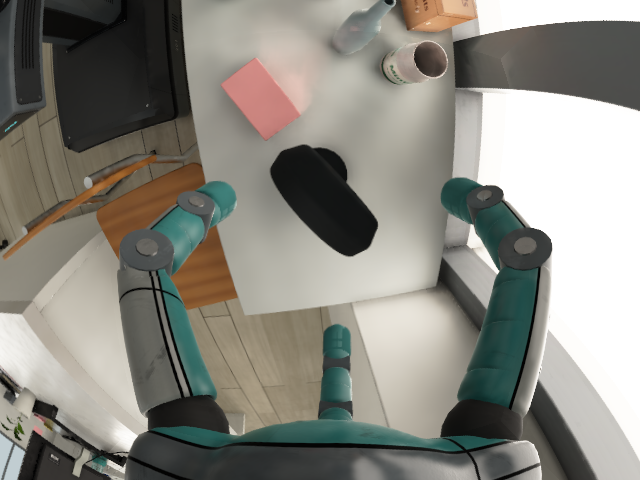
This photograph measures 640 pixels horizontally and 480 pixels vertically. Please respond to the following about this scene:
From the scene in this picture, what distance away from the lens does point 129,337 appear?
0.162ft

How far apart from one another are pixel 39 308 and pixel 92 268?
319mm

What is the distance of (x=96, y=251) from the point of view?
0.729 metres

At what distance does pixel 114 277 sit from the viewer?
819mm

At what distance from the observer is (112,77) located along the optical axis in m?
0.529

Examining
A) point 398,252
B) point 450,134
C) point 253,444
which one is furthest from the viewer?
point 398,252

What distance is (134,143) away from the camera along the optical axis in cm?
85.8

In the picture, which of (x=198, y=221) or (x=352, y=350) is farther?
(x=352, y=350)

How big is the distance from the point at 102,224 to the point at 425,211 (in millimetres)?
769

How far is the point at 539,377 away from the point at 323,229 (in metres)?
0.341

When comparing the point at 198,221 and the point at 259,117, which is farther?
the point at 259,117

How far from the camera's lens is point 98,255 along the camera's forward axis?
0.738 meters

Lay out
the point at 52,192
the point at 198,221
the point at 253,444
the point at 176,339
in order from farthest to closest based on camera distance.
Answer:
the point at 52,192, the point at 198,221, the point at 176,339, the point at 253,444

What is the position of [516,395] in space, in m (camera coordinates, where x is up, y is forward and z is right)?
(-0.031, 0.037, 0.039)

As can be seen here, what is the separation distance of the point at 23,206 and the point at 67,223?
510mm

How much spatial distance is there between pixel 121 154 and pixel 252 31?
0.966m

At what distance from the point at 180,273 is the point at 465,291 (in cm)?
67.5

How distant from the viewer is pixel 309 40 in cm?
27.5

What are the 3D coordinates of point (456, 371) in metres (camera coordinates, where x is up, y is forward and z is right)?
(-0.194, 0.326, 0.201)

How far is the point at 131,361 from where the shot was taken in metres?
0.046

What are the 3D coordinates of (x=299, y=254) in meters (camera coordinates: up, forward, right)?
(-0.023, 0.423, -0.032)

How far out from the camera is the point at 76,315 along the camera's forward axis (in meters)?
0.574

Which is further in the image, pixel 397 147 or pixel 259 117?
pixel 397 147
